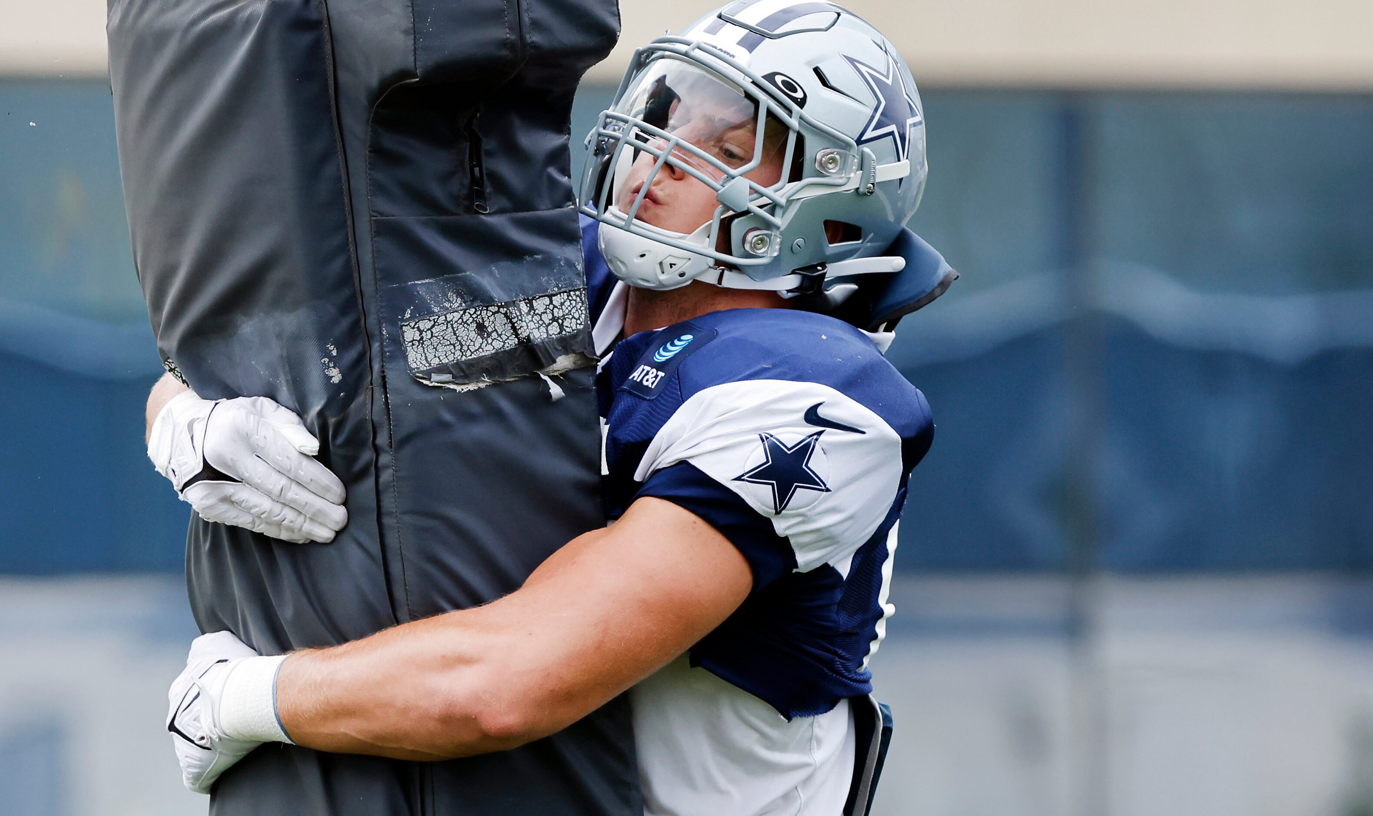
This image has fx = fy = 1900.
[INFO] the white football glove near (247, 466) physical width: 0.4 ft
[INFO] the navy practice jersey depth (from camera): 5.8 ft
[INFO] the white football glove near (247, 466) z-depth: 5.7 ft
